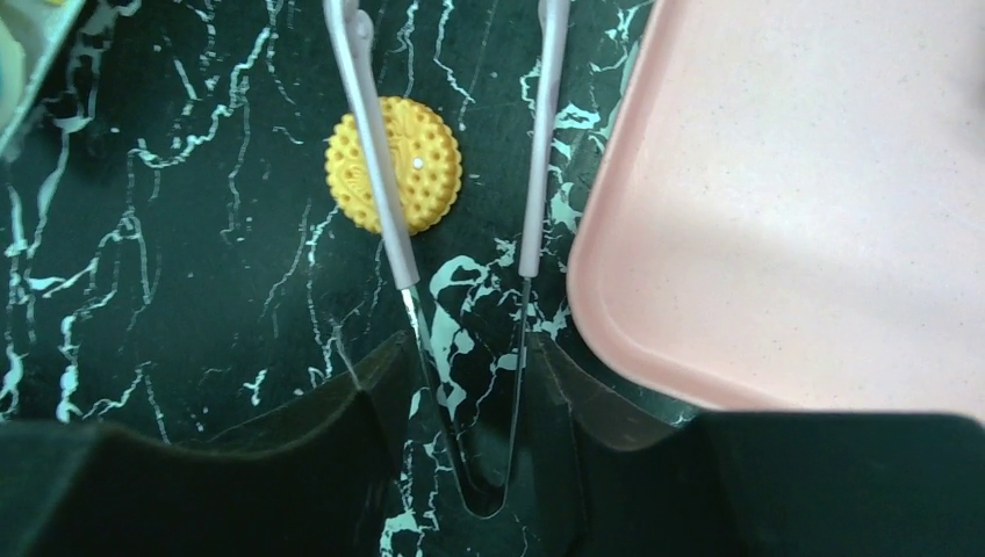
Suppose two grippers wait at opposite side edges of the image. Which one, left or right, has the longer reach to the pink-red tray at 813,209? Format: JSON Answer: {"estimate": "left"}
If you cut the photo in half but wanted to keep the part of the pink-red tray at 813,209, which half would you keep, left or right? Format: JSON Answer: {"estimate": "right"}
